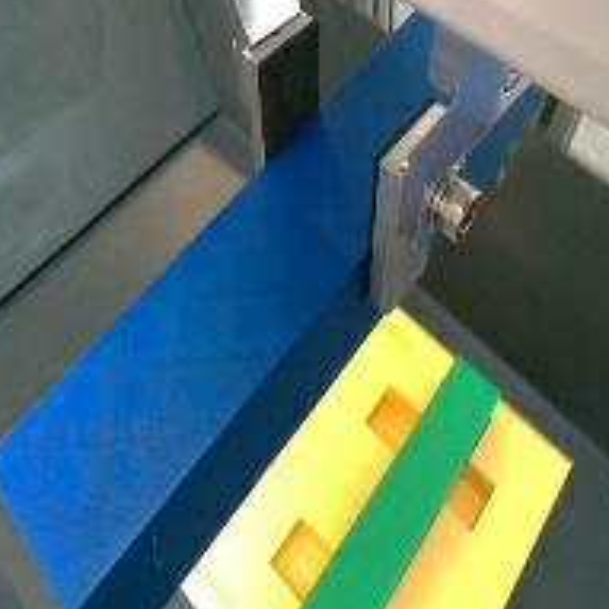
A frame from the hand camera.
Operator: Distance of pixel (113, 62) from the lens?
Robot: 533 mm
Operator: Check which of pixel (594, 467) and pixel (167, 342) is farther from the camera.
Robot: pixel (594, 467)
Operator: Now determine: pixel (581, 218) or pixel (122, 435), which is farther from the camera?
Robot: pixel (581, 218)
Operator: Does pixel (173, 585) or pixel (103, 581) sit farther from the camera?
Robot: pixel (173, 585)
